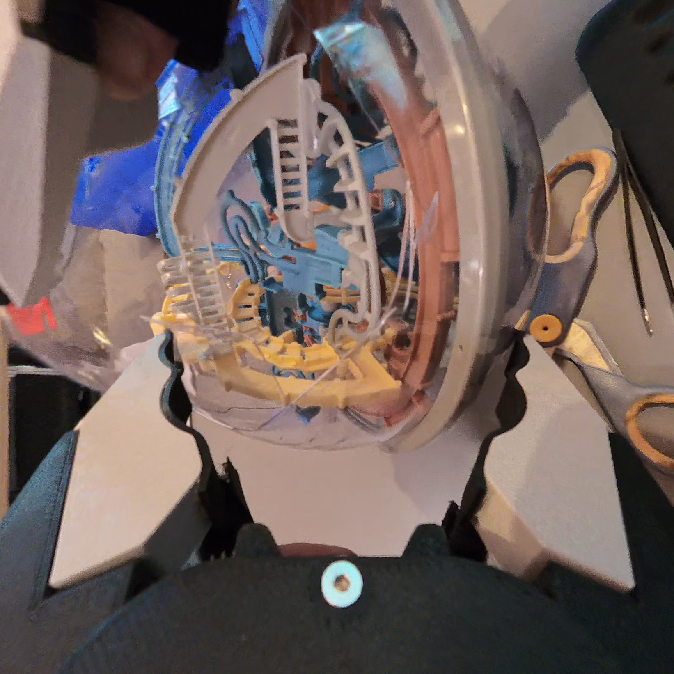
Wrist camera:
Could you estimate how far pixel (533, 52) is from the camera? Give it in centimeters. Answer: 22.7 centimeters.
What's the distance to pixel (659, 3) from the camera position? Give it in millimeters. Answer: 179 millimeters.
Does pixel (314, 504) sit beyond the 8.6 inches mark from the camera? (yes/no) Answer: Yes.
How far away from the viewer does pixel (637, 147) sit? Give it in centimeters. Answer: 18.5 centimeters.
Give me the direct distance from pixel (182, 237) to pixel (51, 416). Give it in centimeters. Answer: 139.4 centimeters.
